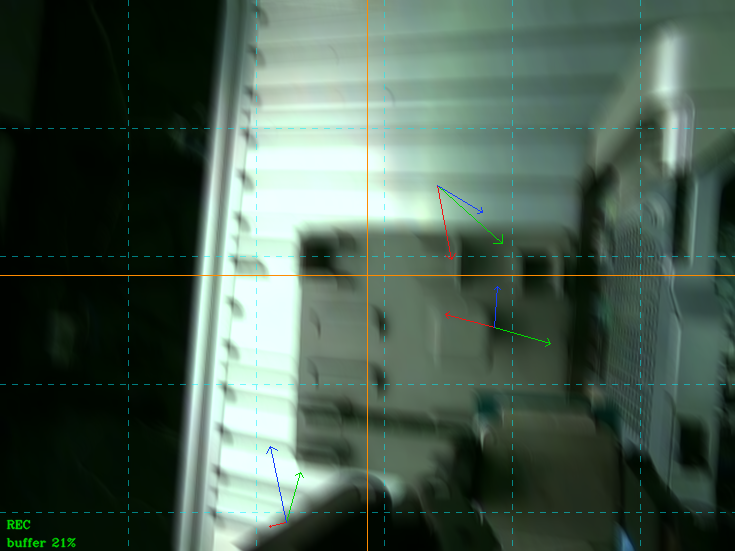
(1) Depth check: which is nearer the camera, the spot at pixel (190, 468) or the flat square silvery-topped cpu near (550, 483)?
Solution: The flat square silvery-topped cpu near (550, 483).
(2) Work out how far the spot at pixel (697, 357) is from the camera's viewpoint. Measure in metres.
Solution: 0.169 metres.
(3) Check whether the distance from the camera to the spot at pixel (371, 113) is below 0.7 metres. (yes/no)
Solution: Yes.
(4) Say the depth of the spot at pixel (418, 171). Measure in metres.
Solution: 0.339 metres.
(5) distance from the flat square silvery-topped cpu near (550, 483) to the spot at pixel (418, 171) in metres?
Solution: 0.244 metres.
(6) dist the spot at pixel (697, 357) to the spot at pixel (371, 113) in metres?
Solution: 0.270 metres.
